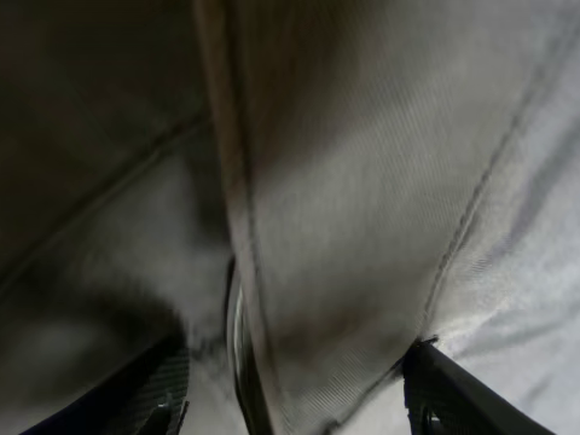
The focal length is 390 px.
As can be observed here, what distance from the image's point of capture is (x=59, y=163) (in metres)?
0.078

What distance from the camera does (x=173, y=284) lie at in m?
0.094

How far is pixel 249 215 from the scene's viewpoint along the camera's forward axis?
0.301ft

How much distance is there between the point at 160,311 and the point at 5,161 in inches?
1.78

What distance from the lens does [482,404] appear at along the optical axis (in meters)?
0.062

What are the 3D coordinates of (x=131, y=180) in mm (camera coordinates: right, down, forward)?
(-33, -8, 83)

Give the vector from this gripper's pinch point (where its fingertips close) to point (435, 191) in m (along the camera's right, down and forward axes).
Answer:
(0.039, -0.041, 0.013)

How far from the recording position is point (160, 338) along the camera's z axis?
0.099 m

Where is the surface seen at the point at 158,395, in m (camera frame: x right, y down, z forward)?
(-0.026, 0.035, 0.077)

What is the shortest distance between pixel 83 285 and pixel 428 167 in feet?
0.293

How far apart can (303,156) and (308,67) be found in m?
0.020

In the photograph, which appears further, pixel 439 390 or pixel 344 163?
pixel 344 163

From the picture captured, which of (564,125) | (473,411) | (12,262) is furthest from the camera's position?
(564,125)

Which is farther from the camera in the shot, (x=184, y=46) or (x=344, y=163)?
(x=344, y=163)

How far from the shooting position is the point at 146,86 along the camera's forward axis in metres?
0.077

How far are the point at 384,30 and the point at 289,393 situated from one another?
0.327ft

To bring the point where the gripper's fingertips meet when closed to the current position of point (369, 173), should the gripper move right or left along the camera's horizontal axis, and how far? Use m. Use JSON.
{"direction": "right", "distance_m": 0.019}

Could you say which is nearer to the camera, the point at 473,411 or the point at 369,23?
the point at 473,411

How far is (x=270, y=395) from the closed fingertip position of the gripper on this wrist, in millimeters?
26

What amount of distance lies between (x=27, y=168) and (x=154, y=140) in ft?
0.079

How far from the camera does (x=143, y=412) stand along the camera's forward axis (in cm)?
7.1

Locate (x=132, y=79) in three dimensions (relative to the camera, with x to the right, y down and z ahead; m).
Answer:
(-0.030, -0.026, 0.075)

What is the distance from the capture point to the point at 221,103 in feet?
0.268

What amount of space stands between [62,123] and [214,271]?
0.147 feet

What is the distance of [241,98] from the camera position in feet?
0.270

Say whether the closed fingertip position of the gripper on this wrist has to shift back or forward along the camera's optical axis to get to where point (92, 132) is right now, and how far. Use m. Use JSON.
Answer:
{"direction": "back", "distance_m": 0.018}

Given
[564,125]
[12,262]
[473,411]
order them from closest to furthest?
[473,411] → [12,262] → [564,125]
